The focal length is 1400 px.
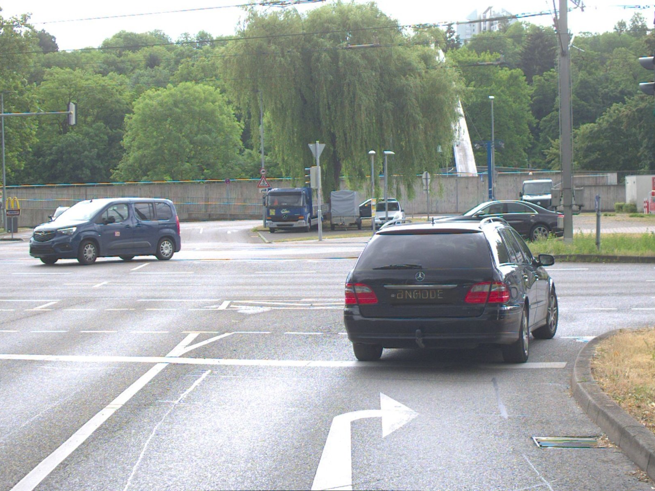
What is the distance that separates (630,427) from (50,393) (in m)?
5.27

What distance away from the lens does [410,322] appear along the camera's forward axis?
1359 cm

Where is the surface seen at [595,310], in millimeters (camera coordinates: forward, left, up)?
(21675, -4121, -991)

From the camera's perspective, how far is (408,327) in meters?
13.5

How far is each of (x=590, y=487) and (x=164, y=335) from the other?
34.5 ft

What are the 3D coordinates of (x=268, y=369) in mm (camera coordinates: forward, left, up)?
(14509, 606, -1271)

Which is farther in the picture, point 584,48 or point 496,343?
point 584,48

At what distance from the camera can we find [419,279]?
13.5 m

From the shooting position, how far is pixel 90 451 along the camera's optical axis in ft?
30.3

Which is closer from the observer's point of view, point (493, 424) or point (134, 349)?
point (493, 424)

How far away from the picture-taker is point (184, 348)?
16.3 meters

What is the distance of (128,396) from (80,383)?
1241 millimetres

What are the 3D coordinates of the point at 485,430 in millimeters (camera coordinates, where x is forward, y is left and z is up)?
(10430, -1171, -1364)

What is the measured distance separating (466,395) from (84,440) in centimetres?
392

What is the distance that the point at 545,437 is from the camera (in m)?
10.00

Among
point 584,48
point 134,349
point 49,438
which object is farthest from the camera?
point 584,48

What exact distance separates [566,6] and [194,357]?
23.8m

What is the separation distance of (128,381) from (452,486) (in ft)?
18.0

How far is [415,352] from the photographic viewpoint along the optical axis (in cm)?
1373

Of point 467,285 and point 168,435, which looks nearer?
point 168,435

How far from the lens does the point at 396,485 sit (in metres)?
8.25

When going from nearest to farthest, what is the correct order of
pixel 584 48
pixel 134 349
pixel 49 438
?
pixel 49 438 < pixel 134 349 < pixel 584 48

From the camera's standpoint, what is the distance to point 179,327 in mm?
19447
